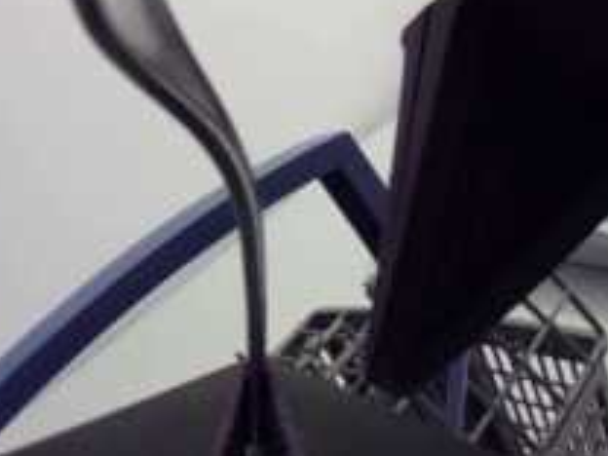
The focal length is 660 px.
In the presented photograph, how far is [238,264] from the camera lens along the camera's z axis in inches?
28.12

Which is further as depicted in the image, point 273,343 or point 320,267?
point 320,267

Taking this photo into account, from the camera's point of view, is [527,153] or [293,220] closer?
[527,153]

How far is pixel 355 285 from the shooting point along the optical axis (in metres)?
0.559

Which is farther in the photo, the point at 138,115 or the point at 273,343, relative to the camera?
the point at 138,115

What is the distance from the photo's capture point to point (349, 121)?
88.2 cm

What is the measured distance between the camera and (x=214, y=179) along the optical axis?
0.781 m

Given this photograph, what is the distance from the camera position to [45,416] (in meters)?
0.618

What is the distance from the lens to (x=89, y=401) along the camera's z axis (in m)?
0.603

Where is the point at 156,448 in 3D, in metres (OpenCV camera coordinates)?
(-0.015, 0.023, 0.064)

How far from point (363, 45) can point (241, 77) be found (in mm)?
199

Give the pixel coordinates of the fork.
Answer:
(194,106)

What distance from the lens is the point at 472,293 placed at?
11.8 cm

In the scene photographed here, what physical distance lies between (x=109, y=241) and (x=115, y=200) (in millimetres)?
46

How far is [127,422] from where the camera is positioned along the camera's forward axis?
2.84 inches

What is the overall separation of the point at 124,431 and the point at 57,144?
2.175 feet

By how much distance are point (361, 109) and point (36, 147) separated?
43.5 centimetres

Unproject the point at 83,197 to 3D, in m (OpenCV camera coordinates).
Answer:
(-0.240, -0.033, 0.695)
